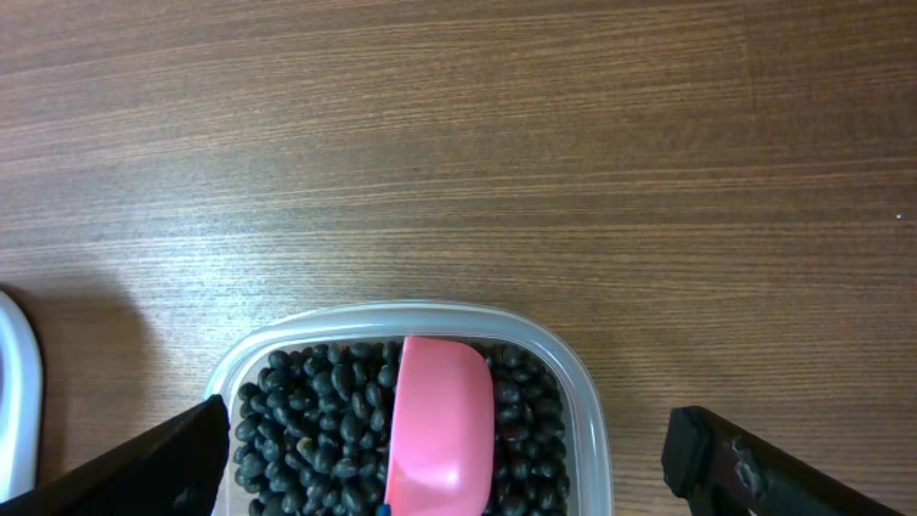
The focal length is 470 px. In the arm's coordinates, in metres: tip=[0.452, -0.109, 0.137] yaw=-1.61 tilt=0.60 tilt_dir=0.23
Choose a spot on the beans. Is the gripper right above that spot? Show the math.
Beans: pixel (308, 416)
Where the gripper would land: (490, 385)
Error right in the image ≈ -0.078 m
Error up in the image ≈ -0.017 m
Image right, in the arm's axes = (cos(yaw), sin(yaw)) = (cos(-1.61), sin(-1.61)) = (-0.039, -0.999)
Image up, in the arm's axes = (-sin(yaw), cos(yaw)) = (0.999, -0.039)
Move = error right · image right + error up · image up = -0.078 · (-0.039, -0.999) + (-0.017) · (0.999, -0.039) = (-0.014, 0.079) m
New position = tip + move = (0.452, -0.109) + (-0.014, 0.079) = (0.438, -0.030) m
Distance to move = √((-0.014)² + 0.079²) = 0.080 m
Lined up (within 0.02 m)? 0.080 ≥ 0.02, so no
